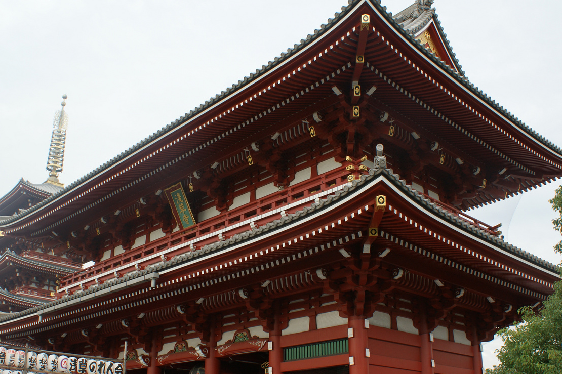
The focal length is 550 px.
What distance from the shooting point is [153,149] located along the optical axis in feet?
59.2

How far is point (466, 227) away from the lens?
42.7 feet

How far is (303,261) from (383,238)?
2.28m

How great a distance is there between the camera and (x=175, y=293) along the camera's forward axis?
53.0ft

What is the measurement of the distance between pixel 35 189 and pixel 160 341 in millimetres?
29654

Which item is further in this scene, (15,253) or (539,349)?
(15,253)

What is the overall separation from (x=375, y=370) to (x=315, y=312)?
2164mm

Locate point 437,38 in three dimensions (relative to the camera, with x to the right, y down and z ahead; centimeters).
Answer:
(573, -541, 2061)

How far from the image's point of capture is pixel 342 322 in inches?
549

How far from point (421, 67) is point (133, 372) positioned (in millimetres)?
14967

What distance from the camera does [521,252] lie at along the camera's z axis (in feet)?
48.5

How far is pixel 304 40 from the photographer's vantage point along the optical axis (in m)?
13.9

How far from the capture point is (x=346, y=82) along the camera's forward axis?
14.8 meters

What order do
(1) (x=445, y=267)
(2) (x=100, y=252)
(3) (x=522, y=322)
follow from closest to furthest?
(1) (x=445, y=267) → (3) (x=522, y=322) → (2) (x=100, y=252)

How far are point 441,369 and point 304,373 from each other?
3.90 meters

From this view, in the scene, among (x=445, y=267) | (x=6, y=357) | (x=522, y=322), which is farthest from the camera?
(x=522, y=322)

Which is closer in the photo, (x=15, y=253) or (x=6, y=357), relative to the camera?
(x=6, y=357)

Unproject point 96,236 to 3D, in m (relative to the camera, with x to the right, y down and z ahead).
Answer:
(-7.96, 2.15, 23.59)

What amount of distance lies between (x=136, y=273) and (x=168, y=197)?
404cm

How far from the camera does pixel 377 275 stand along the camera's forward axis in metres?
13.4

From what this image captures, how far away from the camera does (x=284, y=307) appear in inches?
601

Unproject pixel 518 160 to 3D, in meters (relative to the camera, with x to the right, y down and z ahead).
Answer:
(7.93, -0.88, 18.57)

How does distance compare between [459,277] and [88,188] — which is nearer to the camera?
[459,277]
